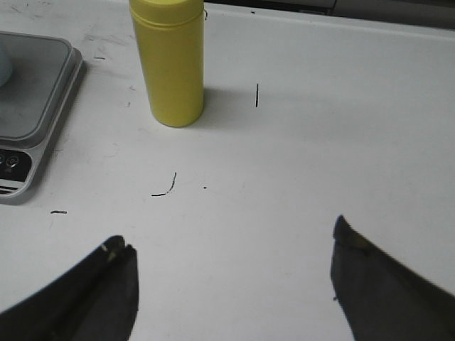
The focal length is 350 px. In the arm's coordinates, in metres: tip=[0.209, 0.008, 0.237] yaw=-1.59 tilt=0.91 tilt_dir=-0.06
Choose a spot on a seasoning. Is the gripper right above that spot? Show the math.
Seasoning: at (169, 61)
Going straight down, the gripper lands at: (224, 334)
Offset right in the picture ≈ -0.049 m
Offset up in the picture ≈ 0.210 m
Picture right, in the arm's axes = (cos(yaw), sin(yaw)) = (cos(-1.59), sin(-1.59)) = (-0.019, -1.000)
Picture up, in the arm's axes = (-sin(yaw), cos(yaw)) = (1.000, -0.019)
Move = offset right · picture right + offset up · picture up = -0.049 · (-0.019, -1.000) + 0.210 · (1.000, -0.019) = (0.211, 0.045) m
New position = tip + move = (0.209, 0.008) + (0.211, 0.045) = (0.420, 0.053) m
Distance to move = √(0.211² + 0.045²) = 0.216 m
Lined up (within 0.02 m)? 0.216 ≥ 0.02, so no
